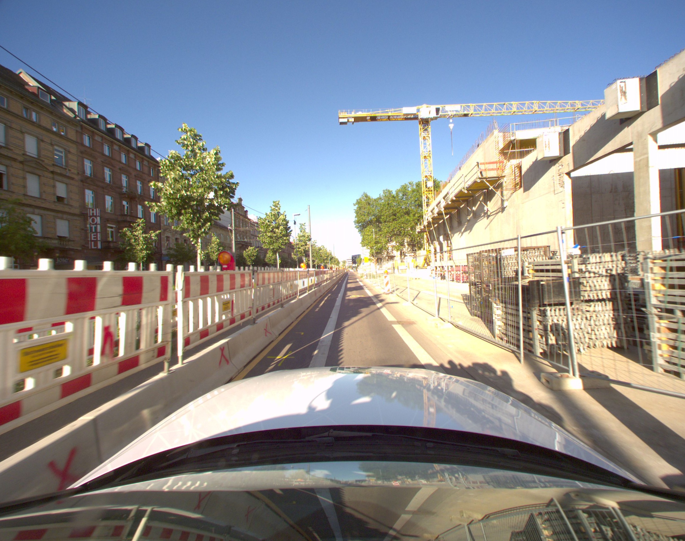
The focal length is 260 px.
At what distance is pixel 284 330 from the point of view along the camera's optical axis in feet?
21.8

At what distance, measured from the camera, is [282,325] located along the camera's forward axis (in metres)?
6.59

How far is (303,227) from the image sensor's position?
93.7 ft

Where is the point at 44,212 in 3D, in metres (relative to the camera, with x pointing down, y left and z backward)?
(-5.47, 29.66, -25.11)

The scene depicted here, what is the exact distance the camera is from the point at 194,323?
10.2 ft

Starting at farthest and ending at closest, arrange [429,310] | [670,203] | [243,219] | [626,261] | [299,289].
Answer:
[243,219]
[670,203]
[299,289]
[429,310]
[626,261]

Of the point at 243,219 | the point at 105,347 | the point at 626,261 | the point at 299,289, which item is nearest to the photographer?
the point at 105,347

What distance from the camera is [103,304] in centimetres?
199

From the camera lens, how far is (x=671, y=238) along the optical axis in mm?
14960

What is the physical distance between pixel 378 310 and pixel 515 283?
5259mm

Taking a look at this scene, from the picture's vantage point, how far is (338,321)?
7.69 meters

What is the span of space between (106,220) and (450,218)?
41684 millimetres

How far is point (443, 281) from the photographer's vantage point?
2344 centimetres

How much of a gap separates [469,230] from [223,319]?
25238mm

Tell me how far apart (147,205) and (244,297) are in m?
5.98

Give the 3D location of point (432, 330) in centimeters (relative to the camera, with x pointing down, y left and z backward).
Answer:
(152, -213, -639)

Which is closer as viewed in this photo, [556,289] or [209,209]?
[556,289]

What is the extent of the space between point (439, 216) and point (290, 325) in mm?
29030

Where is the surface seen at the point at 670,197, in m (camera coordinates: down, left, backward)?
(-4.11, -18.87, -14.97)

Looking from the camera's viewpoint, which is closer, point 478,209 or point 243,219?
point 478,209

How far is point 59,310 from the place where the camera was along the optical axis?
1.71m

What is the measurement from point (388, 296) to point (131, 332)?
12.9 meters

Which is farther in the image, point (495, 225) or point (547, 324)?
point (495, 225)
